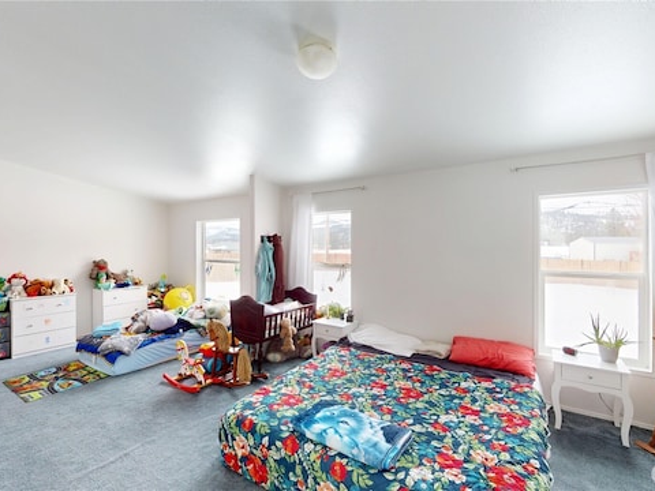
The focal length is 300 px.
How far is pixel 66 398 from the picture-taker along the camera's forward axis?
111 inches

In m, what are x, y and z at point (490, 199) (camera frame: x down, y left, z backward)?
(-0.47, -1.66, -3.09)

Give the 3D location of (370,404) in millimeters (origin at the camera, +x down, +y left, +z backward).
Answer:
(1095, -292, -2061)

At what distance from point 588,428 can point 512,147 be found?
2.44 m

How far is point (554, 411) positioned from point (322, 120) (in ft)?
10.1

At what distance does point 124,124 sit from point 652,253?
184 inches

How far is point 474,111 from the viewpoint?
2.17m

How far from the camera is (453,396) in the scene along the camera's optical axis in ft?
7.22

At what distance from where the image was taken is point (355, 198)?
12.9ft

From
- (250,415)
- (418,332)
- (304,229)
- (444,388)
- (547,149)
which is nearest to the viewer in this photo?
(250,415)

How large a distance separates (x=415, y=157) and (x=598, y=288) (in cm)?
203

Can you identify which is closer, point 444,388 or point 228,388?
point 444,388

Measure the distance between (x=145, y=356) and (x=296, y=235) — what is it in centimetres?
247

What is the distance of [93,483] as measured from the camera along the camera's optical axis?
181cm

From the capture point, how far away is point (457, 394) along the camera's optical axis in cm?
222

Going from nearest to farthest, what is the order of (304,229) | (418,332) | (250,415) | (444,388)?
1. (250,415)
2. (444,388)
3. (418,332)
4. (304,229)

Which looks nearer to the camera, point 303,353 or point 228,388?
point 228,388

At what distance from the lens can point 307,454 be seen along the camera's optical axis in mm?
1577

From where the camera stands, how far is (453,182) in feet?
10.8

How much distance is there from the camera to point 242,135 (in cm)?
280

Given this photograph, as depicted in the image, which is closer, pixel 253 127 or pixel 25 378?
pixel 253 127

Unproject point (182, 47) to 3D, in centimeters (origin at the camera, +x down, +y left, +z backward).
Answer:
(-117, 86, -173)

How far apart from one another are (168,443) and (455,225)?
10.7ft
